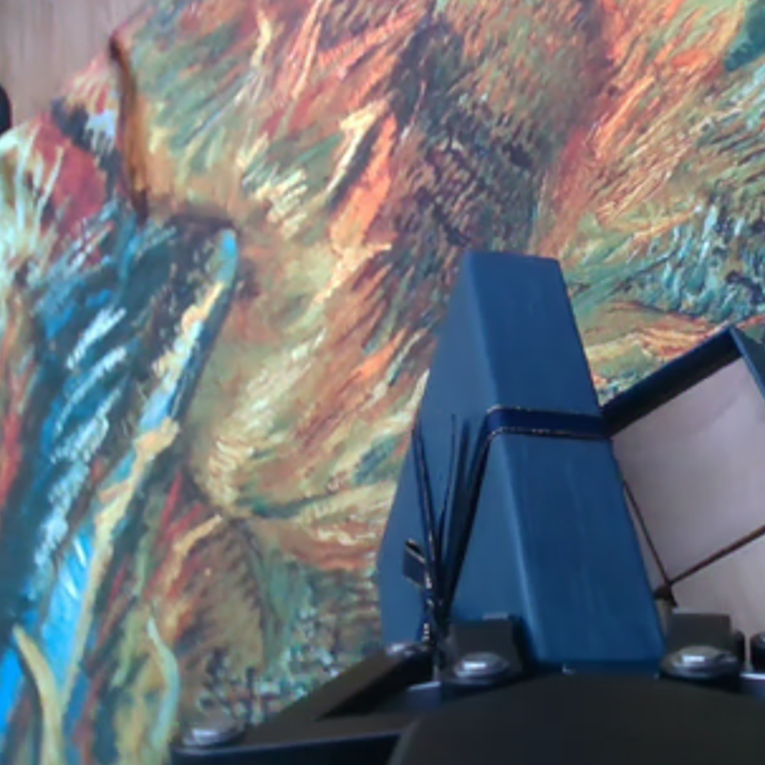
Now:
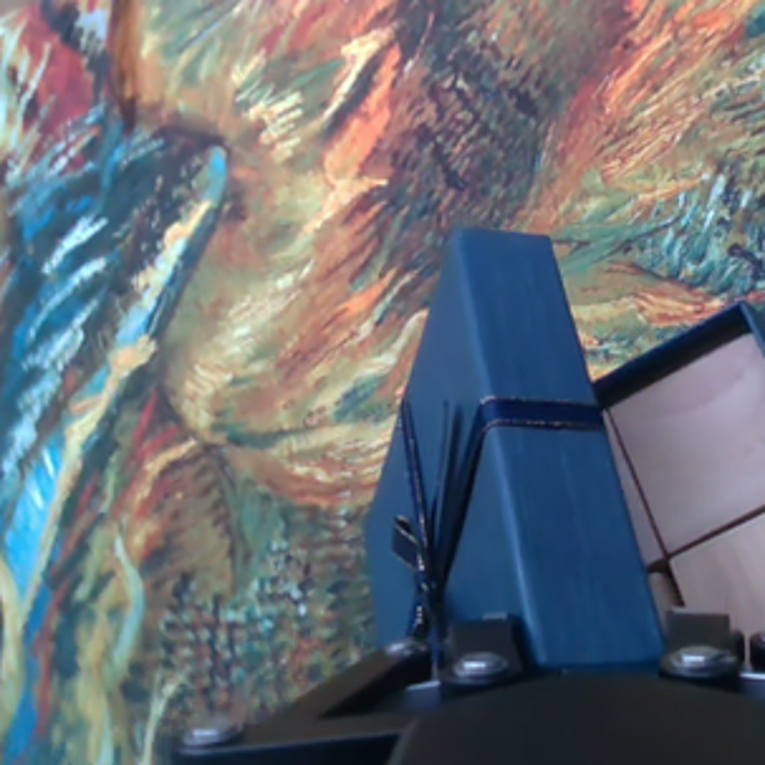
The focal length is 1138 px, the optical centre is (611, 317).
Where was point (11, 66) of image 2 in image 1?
[26, 173]
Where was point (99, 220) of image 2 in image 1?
[118, 311]
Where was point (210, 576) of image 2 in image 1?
[243, 650]
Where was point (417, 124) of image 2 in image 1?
[417, 188]
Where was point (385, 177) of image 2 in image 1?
[388, 242]
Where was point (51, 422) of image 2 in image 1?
[81, 512]
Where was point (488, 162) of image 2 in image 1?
[487, 217]
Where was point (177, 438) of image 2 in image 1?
[204, 515]
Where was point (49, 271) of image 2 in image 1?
[72, 365]
